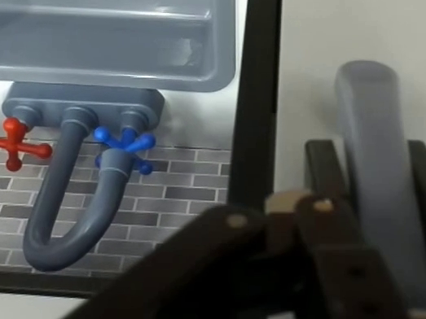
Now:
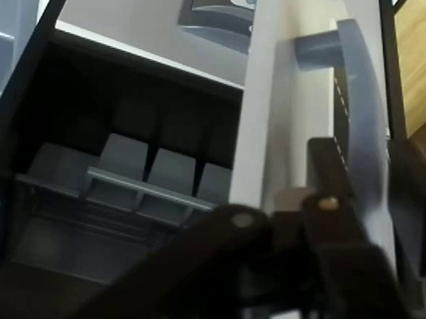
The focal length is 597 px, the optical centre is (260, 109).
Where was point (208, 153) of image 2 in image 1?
out of view
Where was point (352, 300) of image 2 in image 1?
on the gripper
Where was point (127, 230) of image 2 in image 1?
hidden
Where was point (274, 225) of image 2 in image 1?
on the gripper
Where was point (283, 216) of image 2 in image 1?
on the gripper
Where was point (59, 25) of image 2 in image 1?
out of view
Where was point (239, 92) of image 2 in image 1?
out of view
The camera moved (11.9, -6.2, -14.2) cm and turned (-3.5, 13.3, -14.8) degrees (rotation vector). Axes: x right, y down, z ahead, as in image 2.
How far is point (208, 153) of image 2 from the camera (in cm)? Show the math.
In image 1: out of view, so can't triangulate
Depth ~ 50.6 cm
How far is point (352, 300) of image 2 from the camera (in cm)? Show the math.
In image 1: it moves with the camera, so can't triangulate
Depth ~ 9.1 cm
